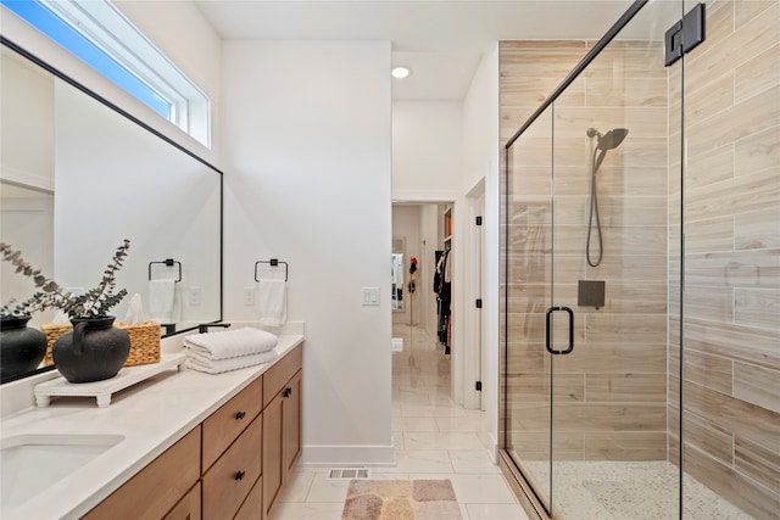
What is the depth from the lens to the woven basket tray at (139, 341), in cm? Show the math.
Edges: (139, 323), (139, 365)
Real size parallel to the image plane ≈ 17.1 cm
Size in pixels = 365 − 323 = 42 px
Focal length ≈ 370 px
Distance from the camera = focal length × real size ÷ size in pixels = 370 × 17.1 ÷ 42 = 150.6 cm
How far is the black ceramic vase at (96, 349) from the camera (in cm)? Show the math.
Edges: (52, 349), (130, 349)
Real size parallel to the image plane ≈ 25.2 cm
Size in pixels = 130 − 52 = 78 px
Distance from the camera = focal length × real size ÷ size in pixels = 370 × 25.2 ÷ 78 = 119.5 cm
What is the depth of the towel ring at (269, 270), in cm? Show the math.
Edges: (253, 270), (289, 270)
Real size parallel to the image plane ≈ 23.6 cm
Size in pixels = 289 − 253 = 36 px
Distance from the camera = focal length × real size ÷ size in pixels = 370 × 23.6 ÷ 36 = 242.6 cm
